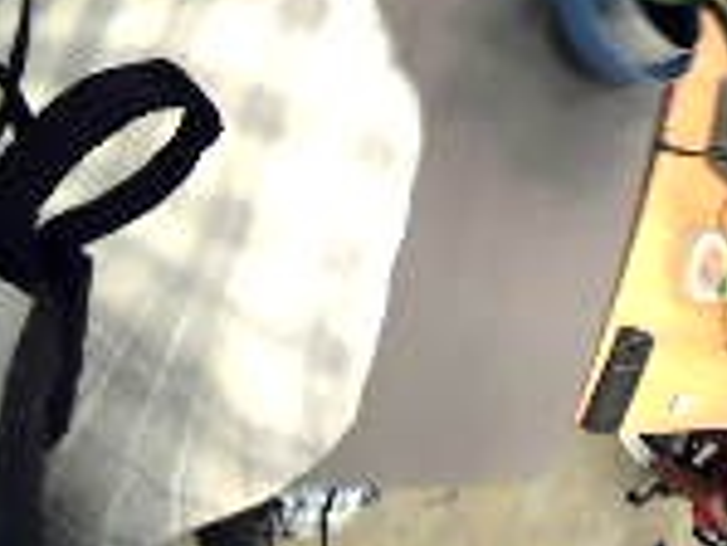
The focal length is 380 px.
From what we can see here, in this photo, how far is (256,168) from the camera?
0.714ft

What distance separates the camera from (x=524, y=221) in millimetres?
276

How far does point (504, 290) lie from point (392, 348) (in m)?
0.098

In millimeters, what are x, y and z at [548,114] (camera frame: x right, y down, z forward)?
(141, -134, 269)

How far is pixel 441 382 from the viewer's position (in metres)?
0.278

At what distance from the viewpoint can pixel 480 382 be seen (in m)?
0.284

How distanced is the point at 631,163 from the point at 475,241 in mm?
185

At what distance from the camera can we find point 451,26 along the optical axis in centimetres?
24.6

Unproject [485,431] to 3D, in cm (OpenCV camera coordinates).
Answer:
(9.6, 13.5, 29.1)

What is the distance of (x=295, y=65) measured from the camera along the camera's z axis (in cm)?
21.4

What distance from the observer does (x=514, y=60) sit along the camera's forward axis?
26.0 cm

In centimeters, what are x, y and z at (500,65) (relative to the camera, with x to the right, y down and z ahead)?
(9.3, -16.3, 25.8)

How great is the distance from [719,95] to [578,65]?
0.850 feet

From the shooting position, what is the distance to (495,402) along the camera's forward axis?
289 millimetres

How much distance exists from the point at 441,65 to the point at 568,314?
0.229 meters

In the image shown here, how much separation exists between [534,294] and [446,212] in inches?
4.05

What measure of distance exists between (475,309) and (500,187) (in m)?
0.096

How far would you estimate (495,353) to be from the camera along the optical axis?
0.284m
